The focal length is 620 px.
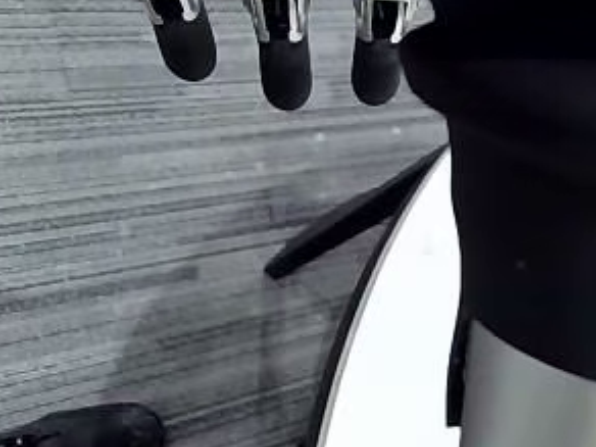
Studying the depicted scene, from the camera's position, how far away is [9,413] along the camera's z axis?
1.977 ft

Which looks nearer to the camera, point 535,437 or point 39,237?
point 535,437

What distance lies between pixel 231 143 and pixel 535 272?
0.655 m

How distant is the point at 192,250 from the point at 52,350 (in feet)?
0.494

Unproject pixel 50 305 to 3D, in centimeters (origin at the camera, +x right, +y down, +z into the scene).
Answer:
(-22.4, 7.3, 62.5)

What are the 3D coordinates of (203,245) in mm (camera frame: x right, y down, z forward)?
(-96, 22, 669)

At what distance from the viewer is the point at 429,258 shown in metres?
0.284

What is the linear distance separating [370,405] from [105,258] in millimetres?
441

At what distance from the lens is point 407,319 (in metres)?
0.273

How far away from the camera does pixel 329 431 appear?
25.5 cm

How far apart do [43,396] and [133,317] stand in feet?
0.317

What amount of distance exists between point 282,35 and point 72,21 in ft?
1.872

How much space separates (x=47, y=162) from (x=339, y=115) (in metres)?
0.312

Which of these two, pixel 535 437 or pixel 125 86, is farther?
pixel 125 86

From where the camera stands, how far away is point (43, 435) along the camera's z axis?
0.594 m

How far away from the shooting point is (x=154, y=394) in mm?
631

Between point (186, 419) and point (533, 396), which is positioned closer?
point (533, 396)

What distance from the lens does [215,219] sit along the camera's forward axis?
0.677 metres

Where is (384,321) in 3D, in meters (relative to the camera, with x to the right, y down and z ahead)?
(0.038, 0.043, 0.272)

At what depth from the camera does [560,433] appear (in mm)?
64

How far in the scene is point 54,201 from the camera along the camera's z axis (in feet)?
2.112
